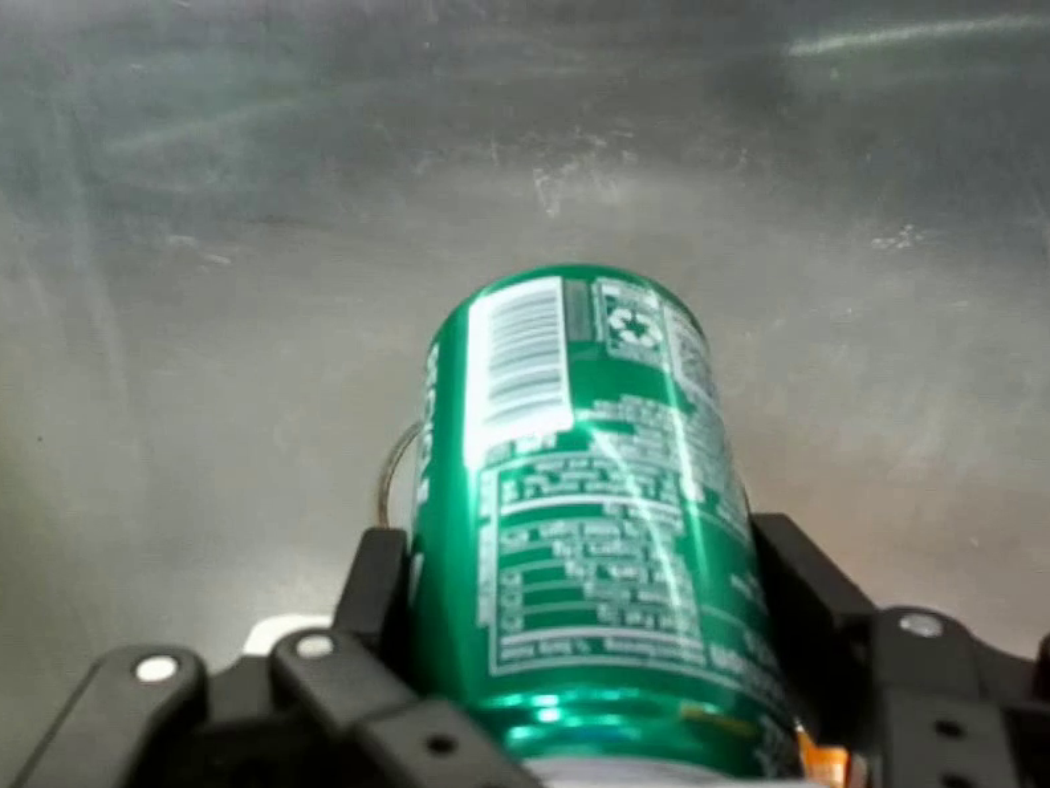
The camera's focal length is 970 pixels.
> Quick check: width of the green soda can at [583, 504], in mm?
approximately 52 millimeters
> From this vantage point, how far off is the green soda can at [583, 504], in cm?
approximately 13.7 centimeters
